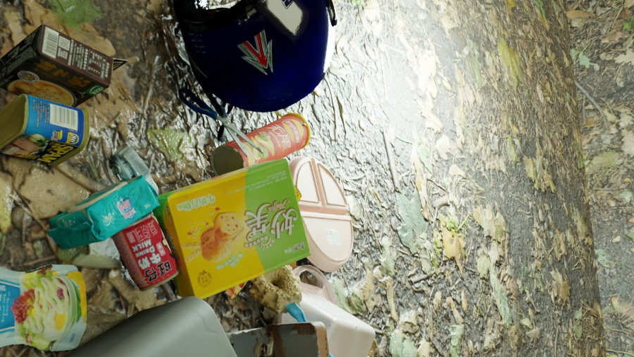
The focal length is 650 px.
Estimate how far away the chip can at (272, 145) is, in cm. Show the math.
Edge pixels: (213, 170), (308, 125)
Real size across the view ≈ 18.4 cm
Apparent size = √((308 - 213)² + (170 - 125)²) = 105 px
Distance from the camera = focal length · real size / apparent size = 650 · 18.4 / 105 = 113.9 cm
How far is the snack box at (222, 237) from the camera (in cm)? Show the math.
Edge pixels: (166, 236), (298, 196)
Real size across the view ≈ 20.5 cm
Apparent size = √((298 - 166)² + (236 - 196)²) = 138 px
Distance from the camera = focal length · real size / apparent size = 650 · 20.5 / 138 = 96.6 cm
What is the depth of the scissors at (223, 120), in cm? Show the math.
Edge pixels: (178, 90), (263, 154)
Real size across the view ≈ 17.3 cm
Apparent size = √((263 - 178)² + (154 - 90)²) = 106 px
Distance from the camera = focal length · real size / apparent size = 650 · 17.3 / 106 = 106.1 cm
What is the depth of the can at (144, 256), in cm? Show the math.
Edge pixels: (132, 224), (160, 284)
Real size across the view ≈ 9.2 cm
Apparent size = √((160 - 132)² + (284 - 224)²) = 66 px
Distance from the camera = focal length · real size / apparent size = 650 · 9.2 / 66 = 90.6 cm
